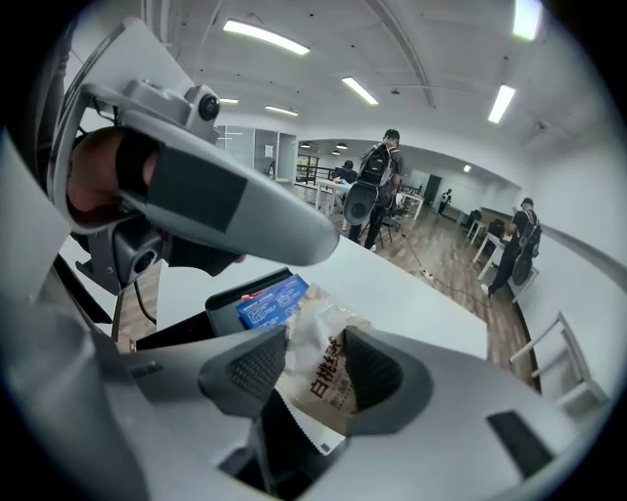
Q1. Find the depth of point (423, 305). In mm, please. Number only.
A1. 302

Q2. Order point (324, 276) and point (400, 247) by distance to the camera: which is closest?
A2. point (324, 276)

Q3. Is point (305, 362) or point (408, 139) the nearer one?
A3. point (305, 362)

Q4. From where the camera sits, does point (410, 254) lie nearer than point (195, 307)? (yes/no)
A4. no

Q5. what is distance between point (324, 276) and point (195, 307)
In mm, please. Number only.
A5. 288

